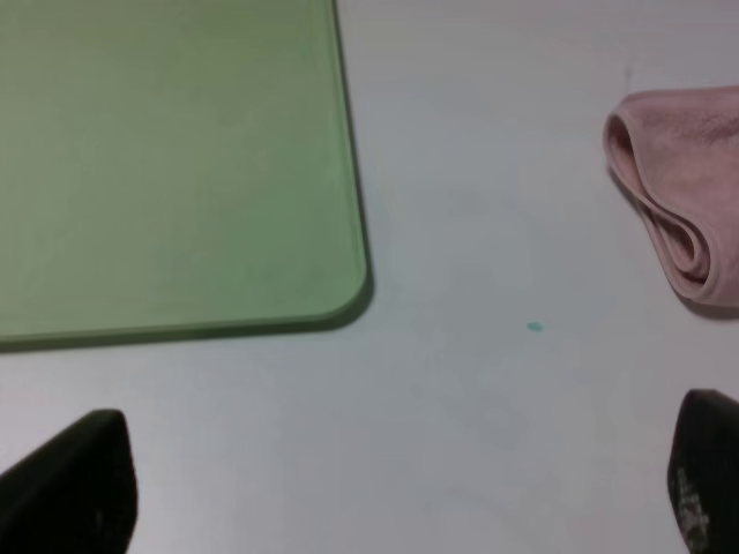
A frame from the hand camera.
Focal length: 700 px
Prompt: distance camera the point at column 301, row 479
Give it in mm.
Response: It's about 363 mm away.

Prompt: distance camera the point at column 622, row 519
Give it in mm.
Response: It's about 361 mm away.

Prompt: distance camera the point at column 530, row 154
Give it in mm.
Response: It's about 505 mm away.

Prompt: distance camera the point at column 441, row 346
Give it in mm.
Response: It's about 412 mm away.

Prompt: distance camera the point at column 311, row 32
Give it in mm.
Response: It's about 565 mm away.

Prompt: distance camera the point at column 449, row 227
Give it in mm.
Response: It's about 464 mm away.

